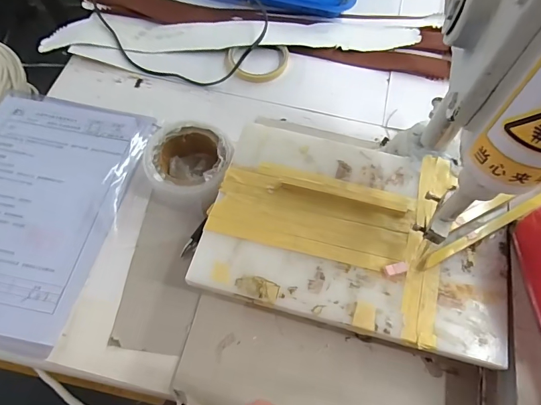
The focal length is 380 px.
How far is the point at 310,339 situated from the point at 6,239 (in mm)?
361

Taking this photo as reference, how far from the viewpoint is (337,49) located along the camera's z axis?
0.564m

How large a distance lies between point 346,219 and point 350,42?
319mm

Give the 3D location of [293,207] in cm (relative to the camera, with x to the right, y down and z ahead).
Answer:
(2.4, 0.6, 38.8)

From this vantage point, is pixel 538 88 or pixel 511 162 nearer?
pixel 538 88

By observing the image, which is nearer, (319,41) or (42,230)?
(42,230)

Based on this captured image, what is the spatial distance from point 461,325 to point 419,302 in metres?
0.040

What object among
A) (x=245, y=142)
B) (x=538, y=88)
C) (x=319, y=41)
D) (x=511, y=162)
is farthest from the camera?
(x=319, y=41)

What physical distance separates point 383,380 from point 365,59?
0.436m

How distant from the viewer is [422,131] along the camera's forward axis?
438 mm

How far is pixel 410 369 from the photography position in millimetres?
374

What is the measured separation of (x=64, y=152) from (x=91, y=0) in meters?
0.251

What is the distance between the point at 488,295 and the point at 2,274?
0.504 metres

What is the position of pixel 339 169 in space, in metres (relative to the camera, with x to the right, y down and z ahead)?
(0.076, -0.035, 0.413)

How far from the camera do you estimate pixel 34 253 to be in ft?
1.388

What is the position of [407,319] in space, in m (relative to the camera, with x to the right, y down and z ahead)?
(0.126, 0.108, 0.338)

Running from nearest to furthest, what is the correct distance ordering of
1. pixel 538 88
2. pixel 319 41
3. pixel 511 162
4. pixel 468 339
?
pixel 538 88 < pixel 511 162 < pixel 468 339 < pixel 319 41

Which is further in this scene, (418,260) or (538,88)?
(418,260)

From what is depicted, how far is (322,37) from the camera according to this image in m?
0.568

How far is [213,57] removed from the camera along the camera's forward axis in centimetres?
56.1

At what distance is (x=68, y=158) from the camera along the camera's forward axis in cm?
47.9

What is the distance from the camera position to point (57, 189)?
0.459m

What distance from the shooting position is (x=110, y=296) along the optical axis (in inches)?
15.86
